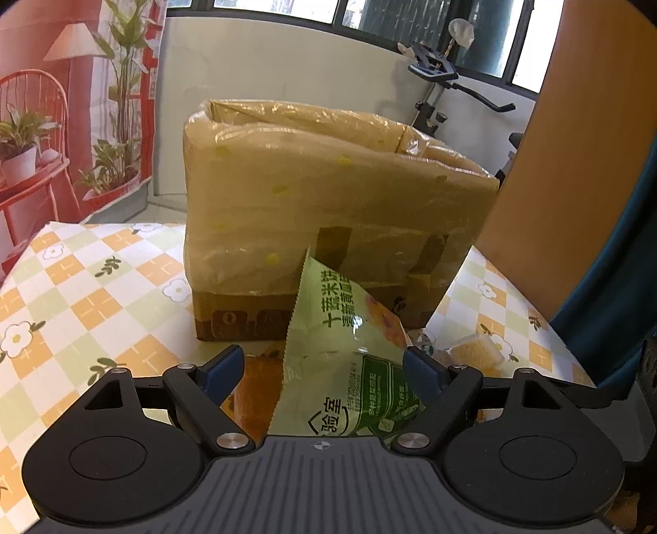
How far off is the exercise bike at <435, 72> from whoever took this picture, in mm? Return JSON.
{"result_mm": 967}
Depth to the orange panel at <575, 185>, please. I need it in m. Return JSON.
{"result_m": 0.428}
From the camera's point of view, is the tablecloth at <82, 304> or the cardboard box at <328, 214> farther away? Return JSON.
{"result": "tablecloth"}
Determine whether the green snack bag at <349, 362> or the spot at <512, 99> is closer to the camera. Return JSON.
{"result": "green snack bag at <349, 362>"}
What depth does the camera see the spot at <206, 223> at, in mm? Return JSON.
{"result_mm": 214}
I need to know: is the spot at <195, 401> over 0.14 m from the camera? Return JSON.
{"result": false}
